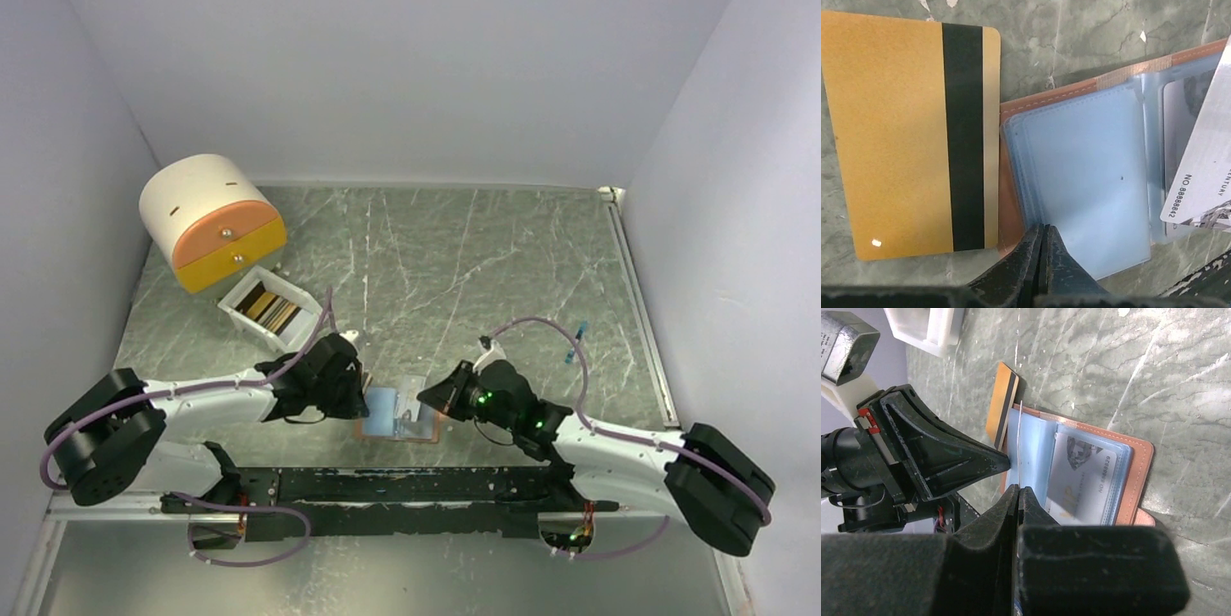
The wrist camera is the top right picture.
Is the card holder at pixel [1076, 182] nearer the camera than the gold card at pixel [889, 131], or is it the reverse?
the gold card

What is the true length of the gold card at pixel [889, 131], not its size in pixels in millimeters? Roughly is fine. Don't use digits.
eighty-five millimetres

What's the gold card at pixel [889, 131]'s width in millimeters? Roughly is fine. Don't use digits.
fifty-four millimetres

